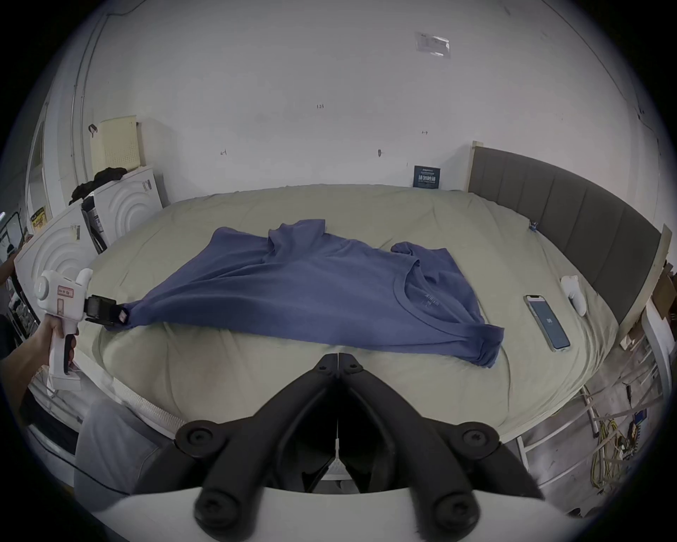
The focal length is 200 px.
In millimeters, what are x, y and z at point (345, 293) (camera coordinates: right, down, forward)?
(11, 34, 307)

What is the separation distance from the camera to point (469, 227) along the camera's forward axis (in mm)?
545

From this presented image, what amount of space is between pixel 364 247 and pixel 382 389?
0.346m

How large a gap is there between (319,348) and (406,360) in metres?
0.115

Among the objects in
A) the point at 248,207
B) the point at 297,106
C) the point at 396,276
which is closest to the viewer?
the point at 396,276

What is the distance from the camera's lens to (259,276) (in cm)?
31.7

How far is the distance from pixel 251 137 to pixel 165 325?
117.2cm

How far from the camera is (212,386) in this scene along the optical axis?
0.191 metres

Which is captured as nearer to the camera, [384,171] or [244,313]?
[244,313]

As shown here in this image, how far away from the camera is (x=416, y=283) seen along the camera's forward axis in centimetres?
32.4

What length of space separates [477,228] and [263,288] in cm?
63.8

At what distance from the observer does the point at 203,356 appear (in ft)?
0.735

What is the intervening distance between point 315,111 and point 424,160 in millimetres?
708

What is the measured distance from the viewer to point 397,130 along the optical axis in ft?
3.086

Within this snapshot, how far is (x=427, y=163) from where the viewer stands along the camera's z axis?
103.8 centimetres

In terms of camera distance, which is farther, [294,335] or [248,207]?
[248,207]

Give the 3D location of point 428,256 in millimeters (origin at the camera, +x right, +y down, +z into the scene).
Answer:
(190, -32, 396)

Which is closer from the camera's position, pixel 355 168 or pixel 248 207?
pixel 248 207

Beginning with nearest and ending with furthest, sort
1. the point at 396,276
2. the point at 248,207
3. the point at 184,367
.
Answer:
the point at 184,367 → the point at 396,276 → the point at 248,207

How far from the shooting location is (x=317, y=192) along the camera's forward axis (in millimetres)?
889

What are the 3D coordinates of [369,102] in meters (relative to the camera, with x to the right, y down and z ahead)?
(0.169, -0.944, 0.849)

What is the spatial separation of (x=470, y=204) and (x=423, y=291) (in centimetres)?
69.9

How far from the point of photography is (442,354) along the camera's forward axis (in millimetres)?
228
